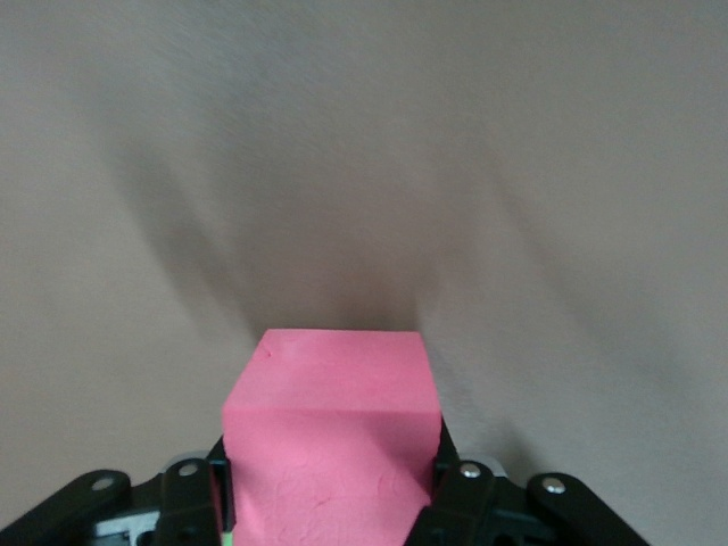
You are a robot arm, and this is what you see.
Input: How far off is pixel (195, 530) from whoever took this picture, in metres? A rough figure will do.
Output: 0.08 m
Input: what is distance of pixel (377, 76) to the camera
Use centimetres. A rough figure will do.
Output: 16 cm
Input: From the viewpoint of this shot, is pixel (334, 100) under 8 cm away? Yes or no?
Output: no
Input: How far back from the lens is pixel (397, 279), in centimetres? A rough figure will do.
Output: 18 cm
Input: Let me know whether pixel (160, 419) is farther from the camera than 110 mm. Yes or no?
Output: yes
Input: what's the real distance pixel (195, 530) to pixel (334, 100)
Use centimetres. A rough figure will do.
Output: 14 cm
